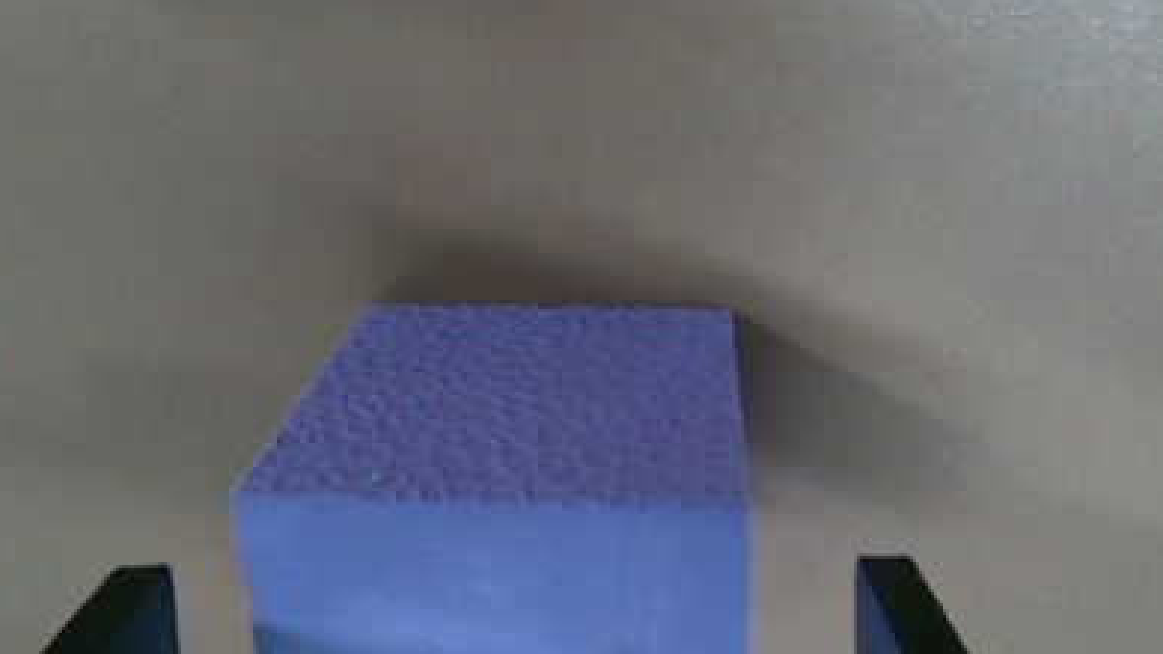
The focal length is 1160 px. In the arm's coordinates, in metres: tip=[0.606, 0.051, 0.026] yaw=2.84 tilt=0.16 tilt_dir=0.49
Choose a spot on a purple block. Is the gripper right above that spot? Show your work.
Purple block: pixel (501, 587)
Spot straight below the gripper: (517, 581)
Gap right in the image ≈ 0.003 m
Gap up in the image ≈ 0.018 m
Image right, in the arm's axes = (cos(yaw), sin(yaw)) = (cos(2.84), sin(2.84)) = (-0.955, 0.297)
Image up, in the arm's axes = (-sin(yaw), cos(yaw)) = (-0.297, -0.955)
Move = gap right × image right + gap up × image up = 0.003 × (-0.955, 0.297) + 0.018 × (-0.297, -0.955) = (-0.008, -0.016) m
New position = tip + move = (0.606, 0.051) + (-0.008, -0.016) = (0.598, 0.035) m
Distance to move = √((-0.008)² + (-0.016)²) = 0.018 m
Lined up (within 0.02 m)? 0.018 < 0.02, so yes
